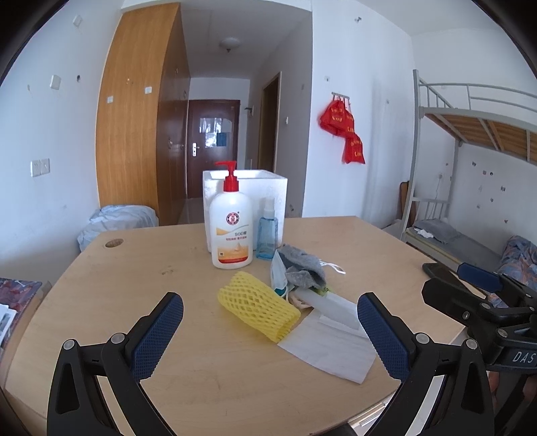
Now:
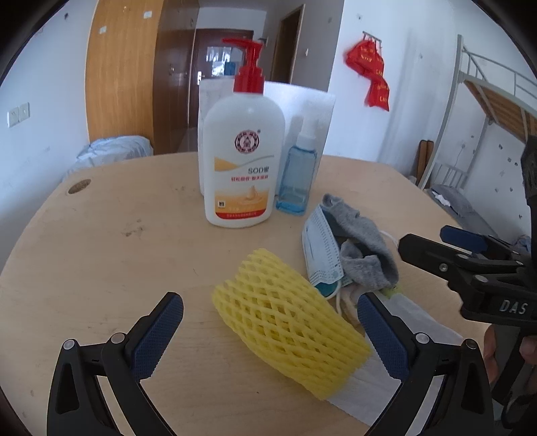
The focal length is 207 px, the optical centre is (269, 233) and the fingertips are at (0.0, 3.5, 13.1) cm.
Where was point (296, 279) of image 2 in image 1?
[259, 282]
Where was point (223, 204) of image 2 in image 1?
[222, 254]
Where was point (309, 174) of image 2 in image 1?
[273, 233]
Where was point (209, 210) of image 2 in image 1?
[215, 258]
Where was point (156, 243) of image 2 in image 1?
[183, 278]
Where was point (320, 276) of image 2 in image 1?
[276, 285]
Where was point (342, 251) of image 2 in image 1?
[287, 270]
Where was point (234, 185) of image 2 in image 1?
[228, 242]
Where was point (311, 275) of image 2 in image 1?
[273, 286]
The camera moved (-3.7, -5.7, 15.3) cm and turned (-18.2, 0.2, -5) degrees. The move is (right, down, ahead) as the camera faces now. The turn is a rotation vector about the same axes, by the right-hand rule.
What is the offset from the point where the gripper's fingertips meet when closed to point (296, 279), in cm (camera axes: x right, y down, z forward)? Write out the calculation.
In image 1: (259, 282)
Lens distortion: small
With the camera's turn undone = (259, 282) rotated by (18.2, -0.2, 5) degrees = (257, 214)
Parallax in y = 214 - 279 = -65 px
Pixels from centre = 214 - 233 = -19 px
Depth = (focal length * move down - pixels from centre * move ahead) / parallax = (207 * (-5.7) - (-19) * 15.3) / (-65) = (-1179.9 - (-290.7)) / (-65) = -889.2 / (-65) = 13.7 cm
Right of the camera = (x - centre x) * depth / focal length = (296 - 269) * 13.7 / 207 = 1.8 cm
Down from the camera = (y - centre y) * depth / focal length = (279 - 233) * 13.7 / 207 = 3.0 cm
From the fingertips = (right, down, depth) - fingertips = (1.8, 3.0, 13.7) - (0.0, 3.5, 13.1) = (1.8, -0.5, 0.6) cm
Between the fingers? maybe
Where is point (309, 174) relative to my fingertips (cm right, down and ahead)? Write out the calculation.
In image 1: (273, 233)
Lens distortion: small
With the camera's turn undone = (273, 233) rotated by (18.2, -0.2, 5) degrees = (275, 165)
Parallax in x = 275 - 309 = -34 px
Pixels from centre = 275 - 269 = 6 px
Depth = (focal length * move right - pixels from centre * move ahead) / parallax = (207 * (-3.7) - 6 * 15.3) / (-34) = (-765.9 - 91.8) / (-34) = -857.7 / (-34) = 25.2 cm
Right of the camera ~ 5.1 cm
Down from the camera ~ -7.5 cm
From the fingertips = (right, down, depth) - fingertips = (5.1, -7.5, 25.2) - (0.0, 3.5, 13.1) = (5.1, -11.0, 12.1) cm
Between the fingers? no
